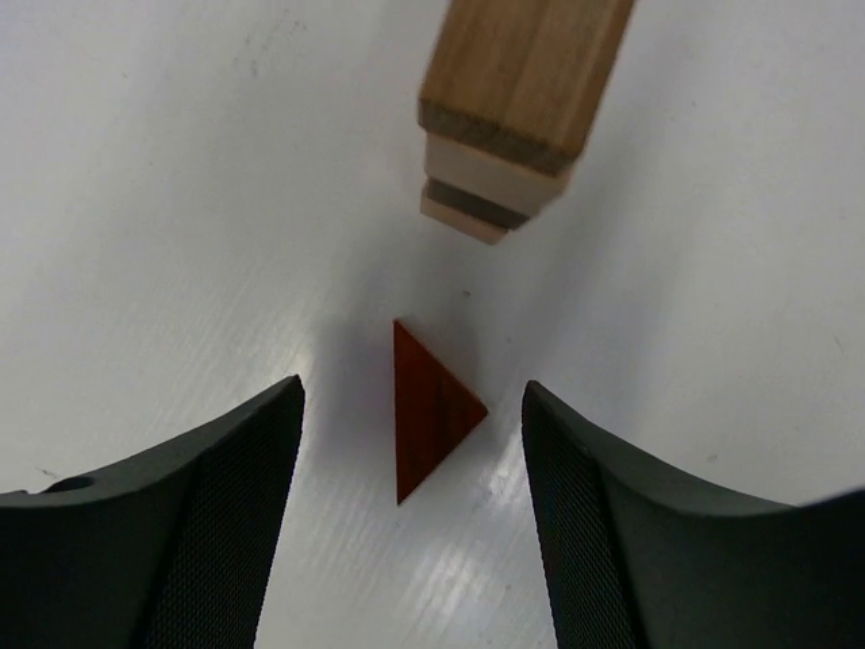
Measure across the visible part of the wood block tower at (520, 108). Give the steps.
Real size ≈ 3.0 cm
Edge pixels: (425, 75), (590, 132)
Size in the image = √((590 - 425)² + (132 - 75)²) = 175 px
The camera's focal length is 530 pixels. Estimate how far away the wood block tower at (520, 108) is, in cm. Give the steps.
Distance from the camera = focal length · real size / size in the image = 530 · 3.0 / 175 = 9.1 cm
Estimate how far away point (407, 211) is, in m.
0.192
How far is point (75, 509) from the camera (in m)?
0.060
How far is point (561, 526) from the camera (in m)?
0.102
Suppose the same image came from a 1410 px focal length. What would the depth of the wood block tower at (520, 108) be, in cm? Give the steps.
Distance from the camera = focal length · real size / size in the image = 1410 · 3.0 / 175 = 24.2 cm
